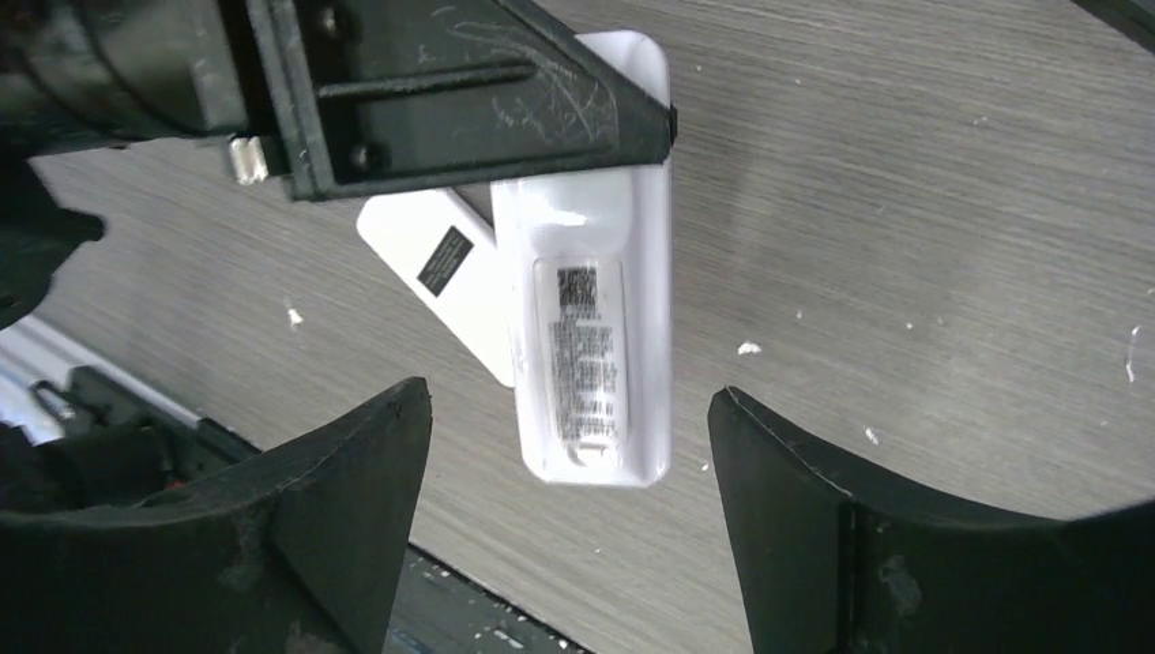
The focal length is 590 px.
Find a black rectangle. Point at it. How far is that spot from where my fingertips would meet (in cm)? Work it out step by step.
Where the fingertips would meet: pixel (568, 396), depth: about 14.9 cm
Black rectangle: pixel (455, 245), depth: about 30.7 cm
Forward = object depth - fingertip depth = 30.7 - 14.9 = 15.8 cm
Right of the fingertips: about -6.2 cm
Down from the fingertips: about -6.0 cm
Straight-line distance = sqrt(forward^2 + right^2 + down^2) = sqrt(15.8^2 + (-6.2)^2 + (-6.0)^2) = 18.0 cm
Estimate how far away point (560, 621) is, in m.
0.330
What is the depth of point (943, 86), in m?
0.236
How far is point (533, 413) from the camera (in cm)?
17.4
